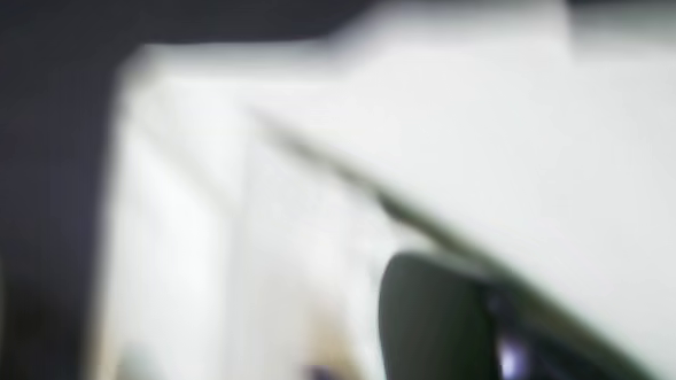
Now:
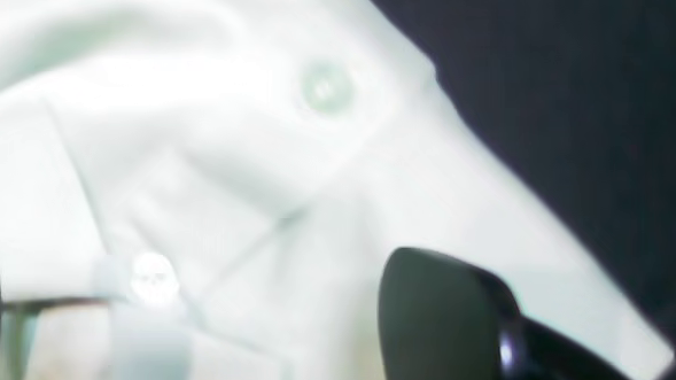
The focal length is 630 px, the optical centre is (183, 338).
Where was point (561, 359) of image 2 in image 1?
on the gripper
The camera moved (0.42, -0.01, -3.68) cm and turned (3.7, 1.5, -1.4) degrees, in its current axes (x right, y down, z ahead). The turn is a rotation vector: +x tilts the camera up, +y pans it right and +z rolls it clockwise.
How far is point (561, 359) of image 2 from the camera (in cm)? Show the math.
Match in image 1: it moves with the camera, so can't triangulate
Estimated depth ≈ 7.2 cm
